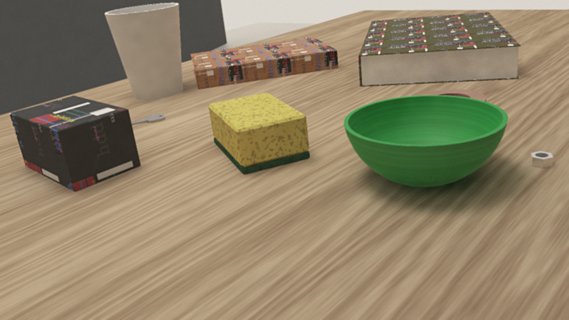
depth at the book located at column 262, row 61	685 mm
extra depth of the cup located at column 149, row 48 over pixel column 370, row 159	282 mm
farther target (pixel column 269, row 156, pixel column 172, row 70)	pixel column 172, row 70
